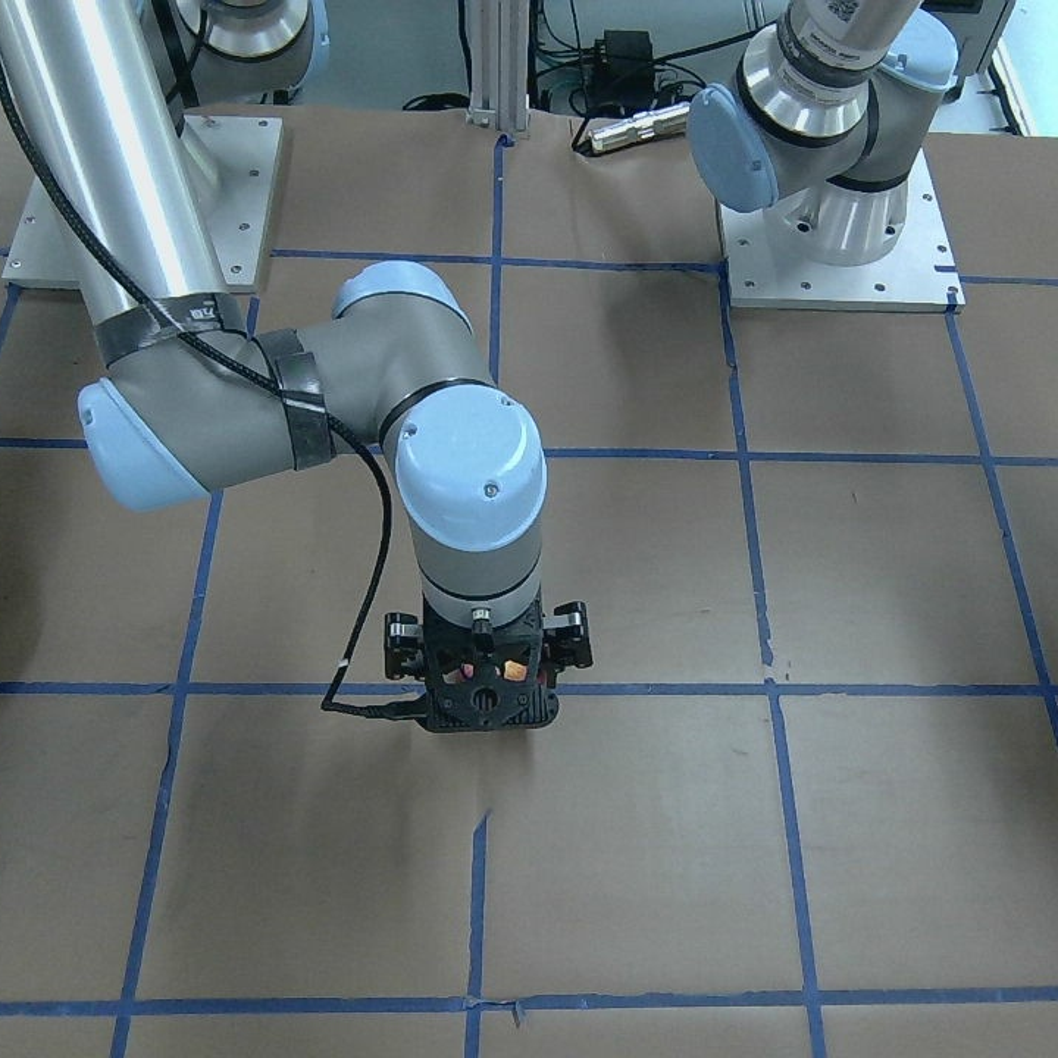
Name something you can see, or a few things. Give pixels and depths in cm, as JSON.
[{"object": "aluminium frame post", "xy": [495, 31], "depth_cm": 109.0}]
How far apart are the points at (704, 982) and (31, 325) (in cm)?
87.9
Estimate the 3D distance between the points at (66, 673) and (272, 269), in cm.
46.5
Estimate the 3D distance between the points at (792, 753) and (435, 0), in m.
2.138
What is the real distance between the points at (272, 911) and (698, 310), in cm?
69.7
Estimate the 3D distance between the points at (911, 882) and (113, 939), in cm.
59.9
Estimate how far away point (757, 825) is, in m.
0.805
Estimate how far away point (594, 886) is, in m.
0.776
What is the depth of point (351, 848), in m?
0.783
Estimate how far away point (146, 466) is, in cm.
54.7
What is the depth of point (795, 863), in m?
0.795
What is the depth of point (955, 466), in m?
0.988
